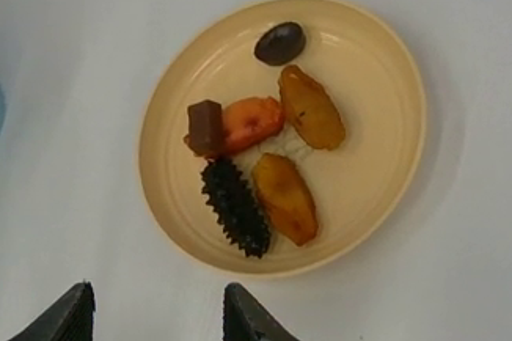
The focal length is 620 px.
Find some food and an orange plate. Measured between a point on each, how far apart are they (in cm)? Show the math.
Food: at (283, 194), depth ≈ 39.5 cm
Orange plate: at (360, 60), depth ≈ 41.0 cm
Difference across the image ≈ 10.5 cm
Depth difference = 41.0 − 39.5 = 1.5 cm
Distance = √(difference across the image² + depth difference²) = √(10.5² + 1.5²) = 10.6 cm
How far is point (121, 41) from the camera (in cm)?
52.2
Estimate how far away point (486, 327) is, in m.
0.34
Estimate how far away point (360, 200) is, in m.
0.39
